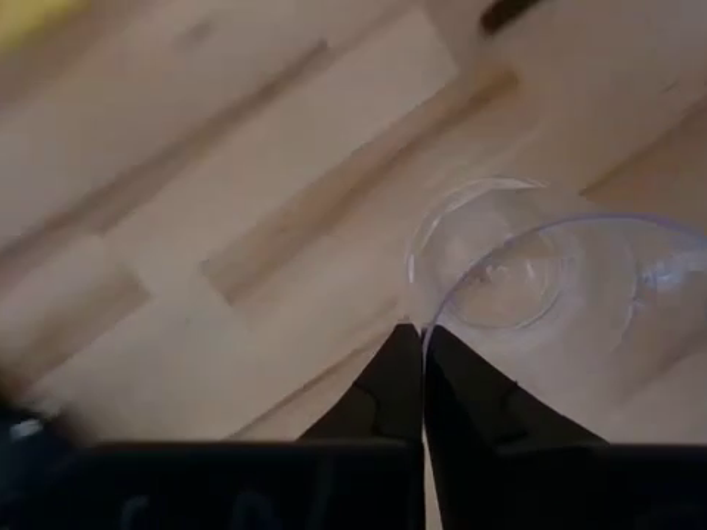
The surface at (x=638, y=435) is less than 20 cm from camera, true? No.
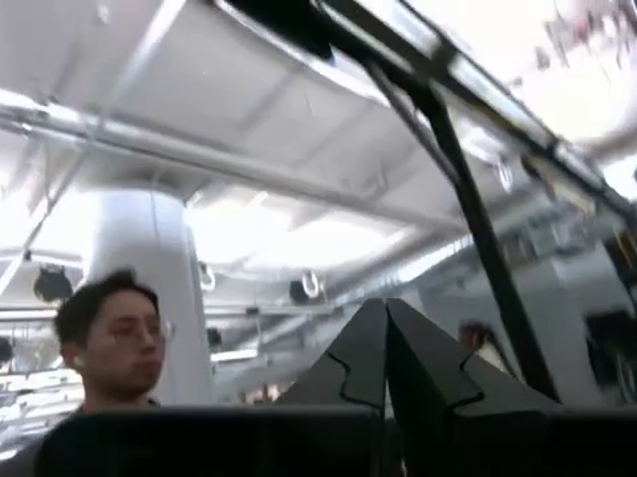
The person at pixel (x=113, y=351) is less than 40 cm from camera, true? No.
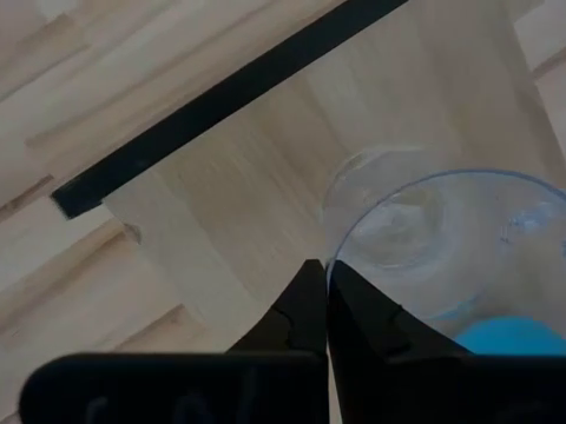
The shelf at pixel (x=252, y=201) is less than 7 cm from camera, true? No.
